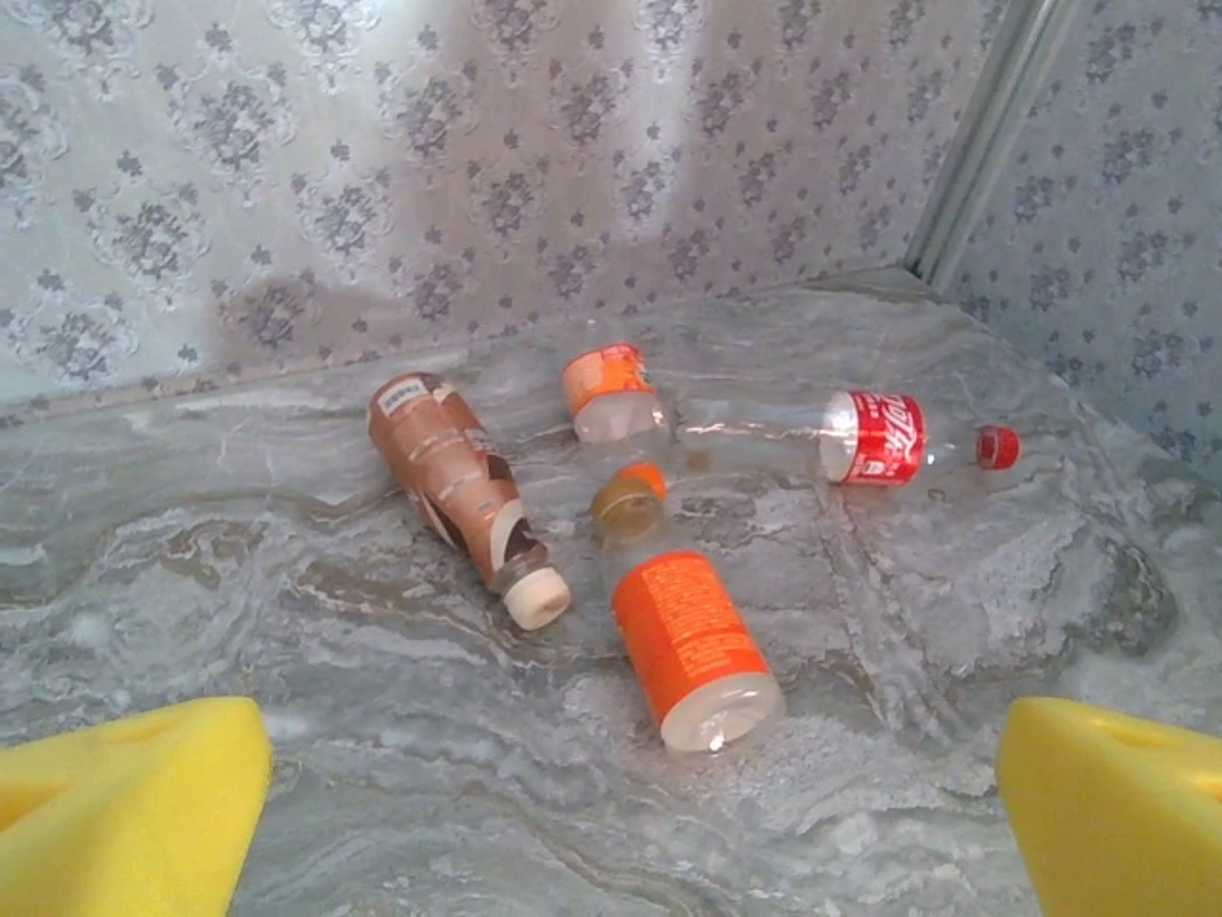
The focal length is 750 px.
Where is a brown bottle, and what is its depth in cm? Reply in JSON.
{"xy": [426, 430], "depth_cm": 41.6}
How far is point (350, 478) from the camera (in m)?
0.461
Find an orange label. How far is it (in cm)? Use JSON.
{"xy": [684, 631], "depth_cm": 34.0}
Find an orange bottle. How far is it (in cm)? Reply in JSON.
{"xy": [711, 686], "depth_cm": 32.0}
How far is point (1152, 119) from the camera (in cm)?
61.6
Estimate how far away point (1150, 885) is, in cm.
6.7
